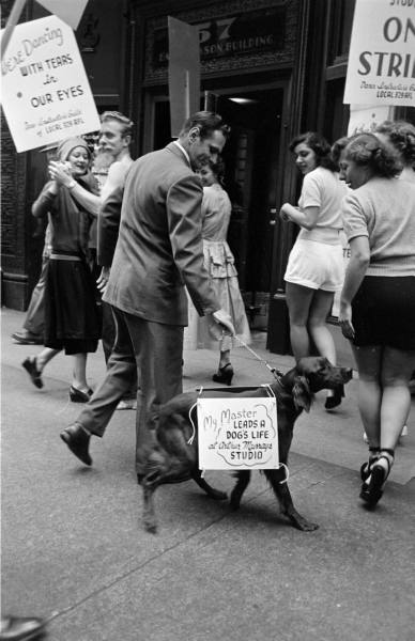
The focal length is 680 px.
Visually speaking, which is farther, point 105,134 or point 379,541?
point 105,134

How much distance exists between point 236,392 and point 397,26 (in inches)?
93.7

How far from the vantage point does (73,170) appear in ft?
16.4

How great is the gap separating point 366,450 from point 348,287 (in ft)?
4.48

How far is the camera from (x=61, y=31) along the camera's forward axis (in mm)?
4297

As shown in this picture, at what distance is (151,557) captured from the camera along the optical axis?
291cm

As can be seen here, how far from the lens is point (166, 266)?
138 inches

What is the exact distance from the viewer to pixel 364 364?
12.3 ft

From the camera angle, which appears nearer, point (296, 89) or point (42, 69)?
point (42, 69)

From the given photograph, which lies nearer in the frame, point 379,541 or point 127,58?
point 379,541

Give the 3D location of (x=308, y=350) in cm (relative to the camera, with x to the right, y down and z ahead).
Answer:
(78, 24, 530)

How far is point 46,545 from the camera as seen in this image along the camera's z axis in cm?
298

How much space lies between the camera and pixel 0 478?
368 centimetres

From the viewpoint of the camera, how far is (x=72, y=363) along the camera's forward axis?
646 cm

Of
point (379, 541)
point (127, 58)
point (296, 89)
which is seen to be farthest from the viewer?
point (127, 58)

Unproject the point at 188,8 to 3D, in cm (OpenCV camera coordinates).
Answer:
(-22, -365, 798)

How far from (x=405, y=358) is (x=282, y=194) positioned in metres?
3.72

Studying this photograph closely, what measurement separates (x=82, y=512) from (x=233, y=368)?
3329 mm

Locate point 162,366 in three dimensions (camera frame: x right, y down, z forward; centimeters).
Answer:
(-23, 24, 352)

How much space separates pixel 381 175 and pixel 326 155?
1692mm

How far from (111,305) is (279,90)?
516cm

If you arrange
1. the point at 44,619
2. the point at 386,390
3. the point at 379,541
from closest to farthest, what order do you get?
the point at 44,619
the point at 379,541
the point at 386,390

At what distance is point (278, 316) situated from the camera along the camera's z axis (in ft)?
23.4
